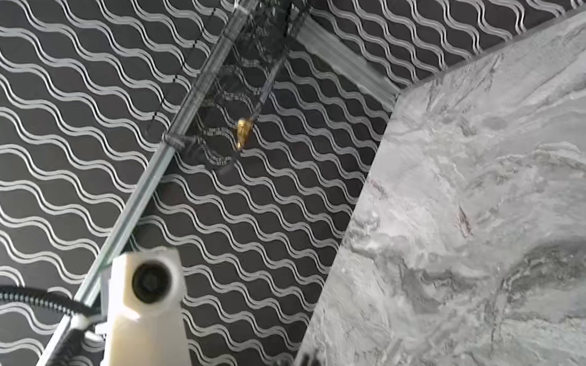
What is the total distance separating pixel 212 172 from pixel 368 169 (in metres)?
0.37

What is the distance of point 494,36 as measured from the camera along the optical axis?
606 mm

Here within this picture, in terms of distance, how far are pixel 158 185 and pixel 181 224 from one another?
0.08 m

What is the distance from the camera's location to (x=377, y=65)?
2.680 feet

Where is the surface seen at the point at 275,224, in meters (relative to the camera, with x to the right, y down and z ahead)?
(-0.037, 0.082, 0.747)

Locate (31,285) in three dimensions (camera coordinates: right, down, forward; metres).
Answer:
(-0.421, 0.154, 0.568)

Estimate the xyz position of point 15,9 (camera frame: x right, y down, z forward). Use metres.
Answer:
(-0.466, -0.274, 0.589)

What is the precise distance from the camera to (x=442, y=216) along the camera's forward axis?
1.673ft

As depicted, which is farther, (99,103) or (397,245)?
(99,103)

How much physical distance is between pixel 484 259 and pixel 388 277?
0.540 feet

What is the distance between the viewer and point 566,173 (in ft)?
1.24

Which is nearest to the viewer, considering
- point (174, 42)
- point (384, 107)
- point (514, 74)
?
point (514, 74)

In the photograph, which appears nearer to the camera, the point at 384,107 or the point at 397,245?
the point at 397,245

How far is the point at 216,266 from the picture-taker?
0.69 m

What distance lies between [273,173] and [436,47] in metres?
0.41

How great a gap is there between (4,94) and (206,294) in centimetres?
46.6

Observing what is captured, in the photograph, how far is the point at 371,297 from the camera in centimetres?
56.5

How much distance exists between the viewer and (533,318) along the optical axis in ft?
1.12

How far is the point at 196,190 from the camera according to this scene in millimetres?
687

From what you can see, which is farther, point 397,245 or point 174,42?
point 174,42

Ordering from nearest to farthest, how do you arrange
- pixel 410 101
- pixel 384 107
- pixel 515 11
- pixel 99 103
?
pixel 515 11 < pixel 99 103 < pixel 410 101 < pixel 384 107

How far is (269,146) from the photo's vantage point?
0.75 meters

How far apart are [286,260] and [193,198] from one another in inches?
9.01
